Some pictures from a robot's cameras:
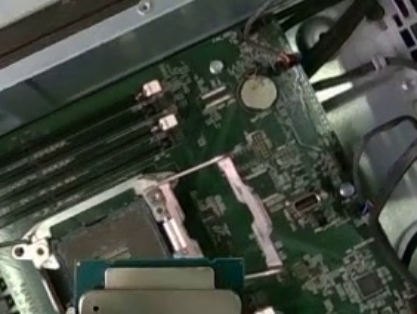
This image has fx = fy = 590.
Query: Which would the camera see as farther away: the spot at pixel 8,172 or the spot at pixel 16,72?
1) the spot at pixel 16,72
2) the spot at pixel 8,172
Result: 2
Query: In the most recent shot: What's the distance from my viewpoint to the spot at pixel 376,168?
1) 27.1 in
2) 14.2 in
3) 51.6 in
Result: 2
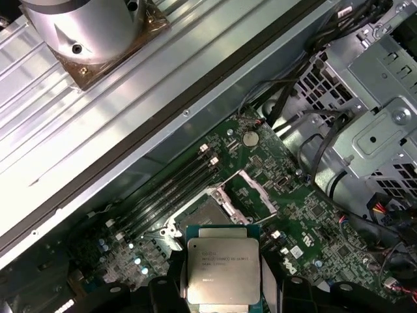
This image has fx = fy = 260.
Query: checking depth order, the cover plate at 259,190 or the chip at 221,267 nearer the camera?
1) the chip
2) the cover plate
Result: 1
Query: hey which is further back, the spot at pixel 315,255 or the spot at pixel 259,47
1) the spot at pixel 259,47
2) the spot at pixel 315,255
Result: 2
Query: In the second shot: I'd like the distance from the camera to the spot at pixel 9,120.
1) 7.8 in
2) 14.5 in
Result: 2
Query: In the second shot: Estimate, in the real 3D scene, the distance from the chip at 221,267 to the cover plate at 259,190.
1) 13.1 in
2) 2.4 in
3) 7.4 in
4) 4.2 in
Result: 3
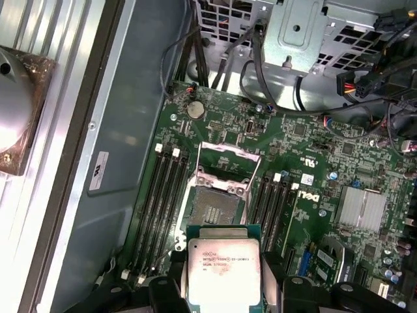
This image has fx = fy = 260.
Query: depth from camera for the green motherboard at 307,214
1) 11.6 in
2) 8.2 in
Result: 1
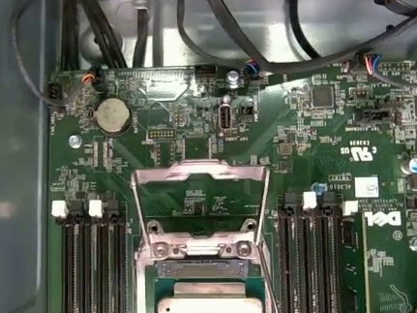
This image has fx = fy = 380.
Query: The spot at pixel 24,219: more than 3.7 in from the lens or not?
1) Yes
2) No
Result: 1
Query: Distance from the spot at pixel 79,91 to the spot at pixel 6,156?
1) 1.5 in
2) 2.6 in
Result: 2
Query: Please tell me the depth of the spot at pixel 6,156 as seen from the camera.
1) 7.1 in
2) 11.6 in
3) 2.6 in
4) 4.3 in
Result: 1
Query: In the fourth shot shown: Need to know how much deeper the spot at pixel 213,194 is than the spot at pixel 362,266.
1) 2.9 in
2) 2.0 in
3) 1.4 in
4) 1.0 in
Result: 3
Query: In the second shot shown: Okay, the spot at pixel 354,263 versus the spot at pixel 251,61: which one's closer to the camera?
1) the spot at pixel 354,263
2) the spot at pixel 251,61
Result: 2
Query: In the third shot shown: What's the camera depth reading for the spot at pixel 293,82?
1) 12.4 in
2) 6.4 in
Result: 1
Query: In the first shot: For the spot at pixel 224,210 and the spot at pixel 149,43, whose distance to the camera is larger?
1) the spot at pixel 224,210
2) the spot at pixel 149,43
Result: 1
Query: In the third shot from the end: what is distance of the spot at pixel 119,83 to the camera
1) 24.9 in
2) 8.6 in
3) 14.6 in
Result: 3
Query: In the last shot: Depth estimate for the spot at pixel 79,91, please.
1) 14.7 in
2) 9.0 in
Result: 2
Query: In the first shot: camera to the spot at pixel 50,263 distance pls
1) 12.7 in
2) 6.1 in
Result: 1
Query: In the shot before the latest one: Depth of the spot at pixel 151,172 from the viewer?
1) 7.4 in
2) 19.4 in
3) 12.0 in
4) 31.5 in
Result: 3
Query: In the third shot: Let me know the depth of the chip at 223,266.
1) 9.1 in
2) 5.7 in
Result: 2
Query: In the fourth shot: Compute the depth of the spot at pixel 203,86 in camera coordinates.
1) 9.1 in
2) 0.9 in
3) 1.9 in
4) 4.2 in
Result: 1
